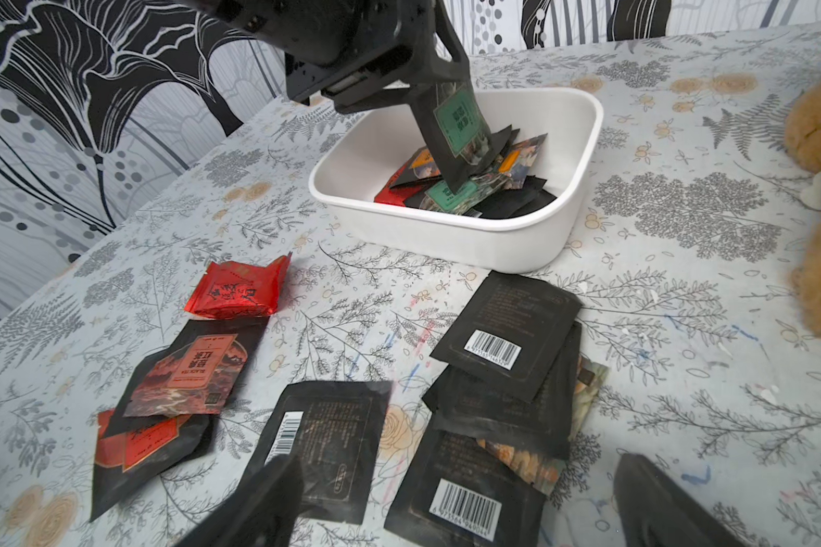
Where does the red sachet at (239, 290) sit laterally compared with the fingertips, in inches? left: 7.8
Sideways adjustment for the black barcode sachet at (489, 346), in inches? right: 0.7
How much left-right adjustment before the fingers are lined up with the white storage box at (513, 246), in inches? right: 1.4
From the fingertips, how far forward (along the gripper axis) is the white storage box, in inches? Number only. 6.4
